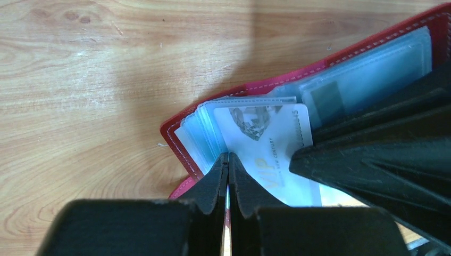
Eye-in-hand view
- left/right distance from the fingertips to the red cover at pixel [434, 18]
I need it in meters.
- The left-right offset of the red cover with respect to the end effector is 0.090 metres right.
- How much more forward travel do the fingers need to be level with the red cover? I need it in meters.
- Looking down the gripper's axis, the fingertips are behind the red cover by 0.019 metres.
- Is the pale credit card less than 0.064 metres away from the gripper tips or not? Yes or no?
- yes
